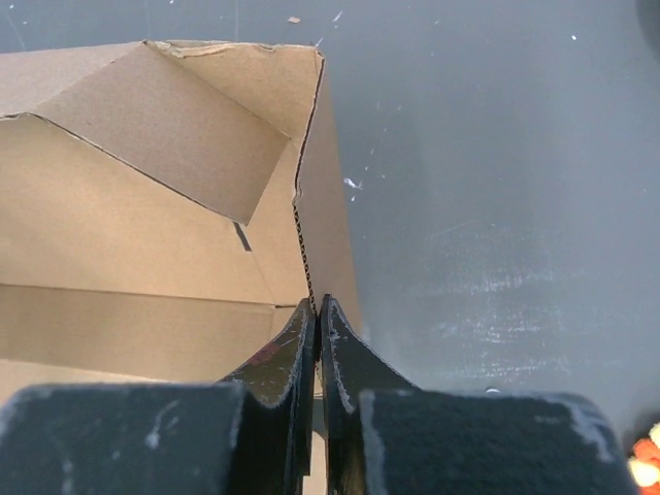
Input: The surface at column 241, row 279 is how far from the camera, in cm?
Output: 26.4
Input: What depth does the camera see the surface at column 189, row 326 at, in cm?
Output: 27.3
Input: Check whether the distance from the camera to the surface at column 130, row 215 is below 10 centimetres. (Y/N)
Output: N
